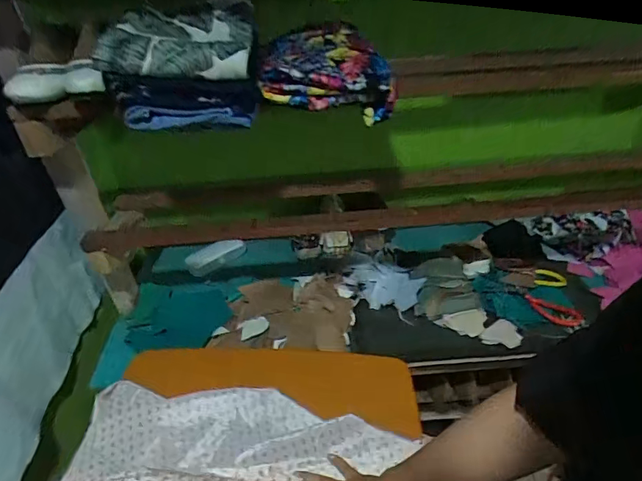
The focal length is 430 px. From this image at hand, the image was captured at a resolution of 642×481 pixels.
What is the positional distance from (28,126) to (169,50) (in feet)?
0.867

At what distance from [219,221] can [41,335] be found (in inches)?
17.66

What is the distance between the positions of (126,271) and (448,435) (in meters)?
0.741

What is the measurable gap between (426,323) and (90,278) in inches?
28.45

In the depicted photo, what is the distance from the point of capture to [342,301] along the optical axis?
3.133 ft

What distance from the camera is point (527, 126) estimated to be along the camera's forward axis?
1.086 meters

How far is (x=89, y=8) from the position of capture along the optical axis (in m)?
0.667

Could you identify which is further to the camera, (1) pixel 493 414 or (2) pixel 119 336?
(2) pixel 119 336

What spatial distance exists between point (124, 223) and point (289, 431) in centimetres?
54.8

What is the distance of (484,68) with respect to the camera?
29.05 inches

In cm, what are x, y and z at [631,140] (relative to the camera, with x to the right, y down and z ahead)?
(69.4, -22.3, 97.0)

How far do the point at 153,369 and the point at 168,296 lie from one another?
0.268 metres

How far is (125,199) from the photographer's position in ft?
3.183

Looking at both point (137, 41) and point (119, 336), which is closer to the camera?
point (137, 41)

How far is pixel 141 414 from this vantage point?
63.5 cm

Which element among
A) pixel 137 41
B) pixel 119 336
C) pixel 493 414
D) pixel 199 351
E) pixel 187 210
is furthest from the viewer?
pixel 187 210

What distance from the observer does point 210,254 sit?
1.066 meters

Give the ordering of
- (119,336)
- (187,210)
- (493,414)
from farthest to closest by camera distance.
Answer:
(187,210) > (119,336) > (493,414)

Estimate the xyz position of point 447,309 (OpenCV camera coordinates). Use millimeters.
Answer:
(262, 144, 902)

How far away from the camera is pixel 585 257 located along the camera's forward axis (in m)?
1.000

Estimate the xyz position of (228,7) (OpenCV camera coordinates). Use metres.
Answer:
(-0.127, -0.319, 0.595)

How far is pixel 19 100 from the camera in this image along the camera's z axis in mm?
600
